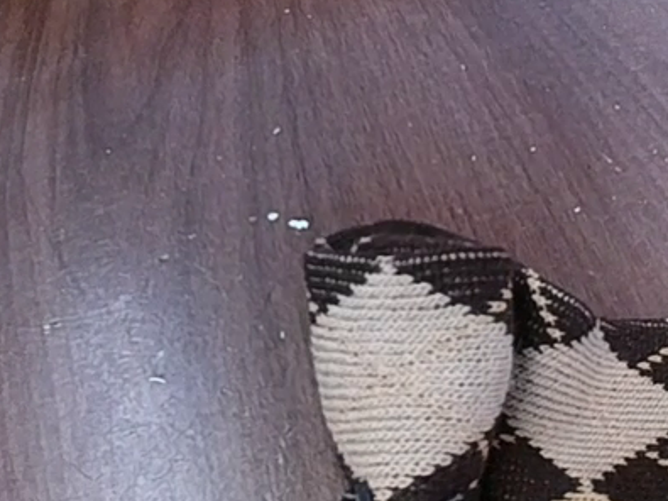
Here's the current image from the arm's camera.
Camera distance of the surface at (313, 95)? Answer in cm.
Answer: It's 16.6 cm away.
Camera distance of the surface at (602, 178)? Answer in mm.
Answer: Somewhere near 147 mm.
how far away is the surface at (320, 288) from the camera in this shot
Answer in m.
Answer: Somewhere near 0.102 m.
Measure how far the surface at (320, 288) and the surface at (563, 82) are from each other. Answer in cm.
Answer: Roughly 11.5 cm.
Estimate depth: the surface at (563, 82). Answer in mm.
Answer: It's 166 mm away.
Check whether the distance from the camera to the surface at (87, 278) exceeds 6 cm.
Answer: Yep
